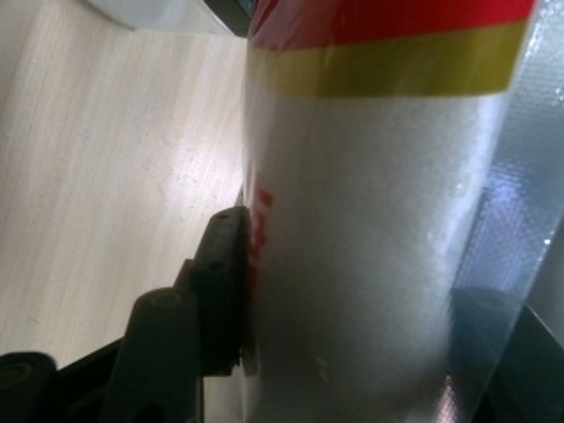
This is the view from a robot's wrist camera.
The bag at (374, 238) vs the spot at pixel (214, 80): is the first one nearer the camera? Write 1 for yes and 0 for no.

1

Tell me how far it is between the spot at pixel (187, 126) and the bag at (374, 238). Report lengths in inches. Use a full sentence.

The distance from the spot at pixel (187, 126) to the bag at (374, 238) is 9 inches.

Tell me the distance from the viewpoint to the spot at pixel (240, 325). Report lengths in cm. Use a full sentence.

In this image, the depth of the spot at pixel (240, 325) is roughly 8 centimeters.

